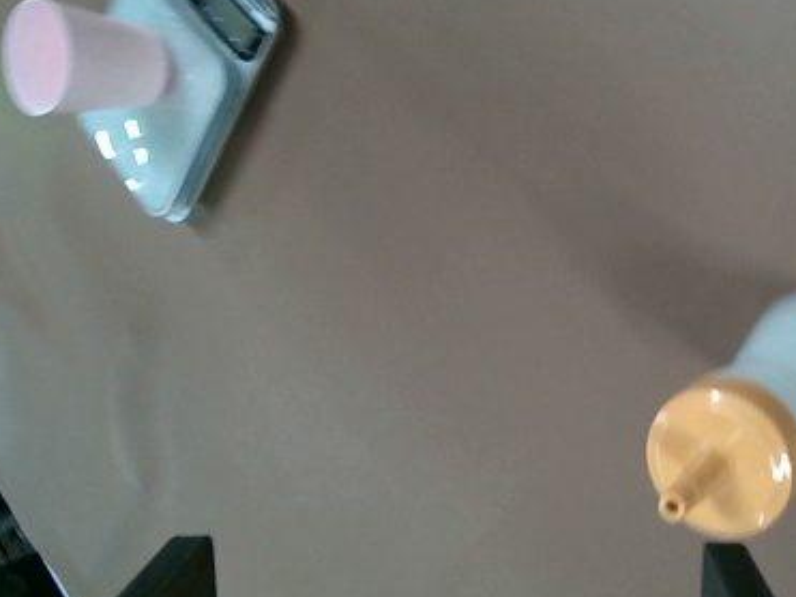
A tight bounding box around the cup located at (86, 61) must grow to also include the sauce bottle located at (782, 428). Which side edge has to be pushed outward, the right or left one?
Right
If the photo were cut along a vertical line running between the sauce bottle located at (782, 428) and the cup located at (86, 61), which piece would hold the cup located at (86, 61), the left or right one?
Left
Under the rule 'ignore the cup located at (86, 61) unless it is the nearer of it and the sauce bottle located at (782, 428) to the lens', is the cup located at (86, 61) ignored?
Yes
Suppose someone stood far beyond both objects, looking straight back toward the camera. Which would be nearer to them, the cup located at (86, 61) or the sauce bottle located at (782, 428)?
The cup
